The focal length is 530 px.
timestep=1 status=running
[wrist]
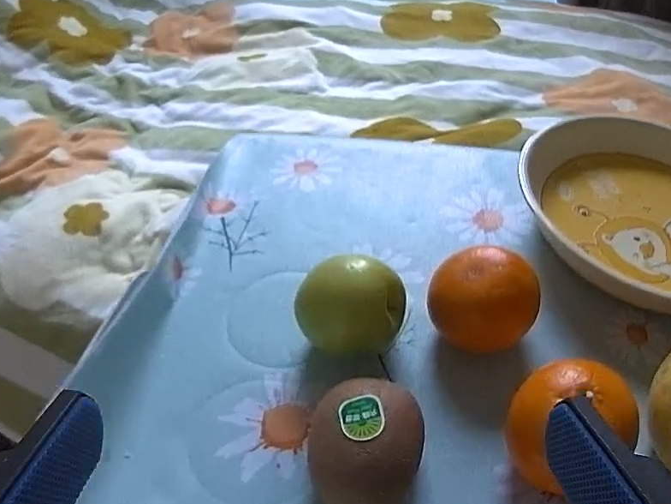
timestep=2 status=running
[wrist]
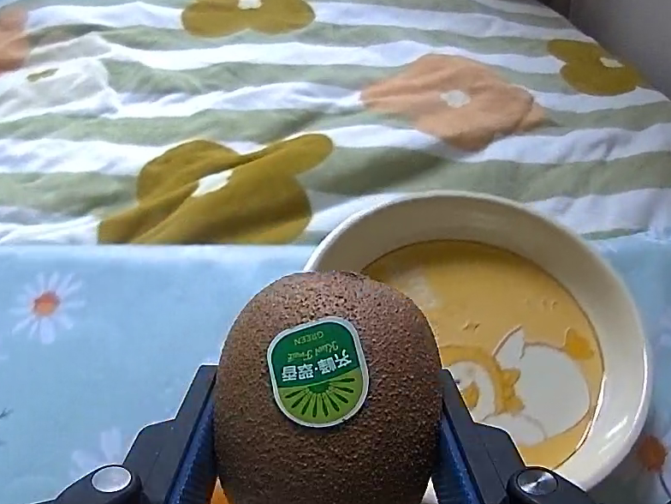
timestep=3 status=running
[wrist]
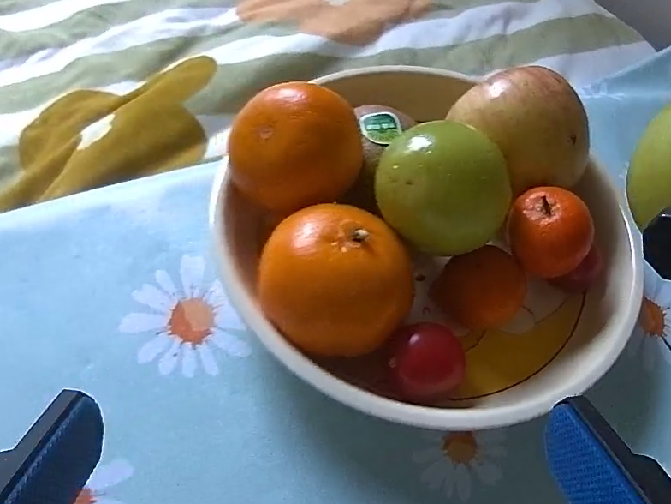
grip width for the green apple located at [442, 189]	5.3 centimeters
